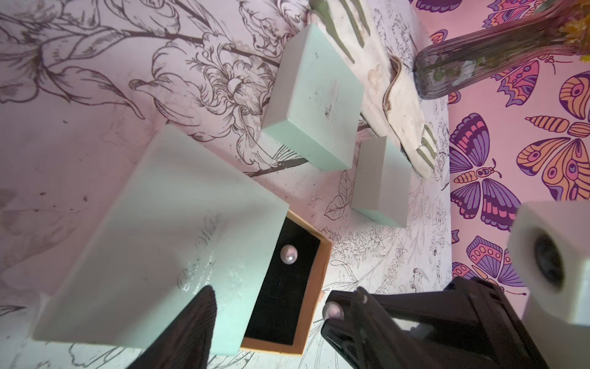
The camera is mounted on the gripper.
Which direction along the image's vertical axis must the gripper shift to point at the mint-green drawer-style jewelry box at <316, 97>?
Answer:
up
On which side, left or right, of the fingers is the mint-green drawer-style jewelry box at <316, 97>?
Answer:
right
If the hand keeps moving straight where it points, how far until the fingertips are level with the mint-green drawer-style jewelry box at <316, 97>?
Answer:
about 4.9 in
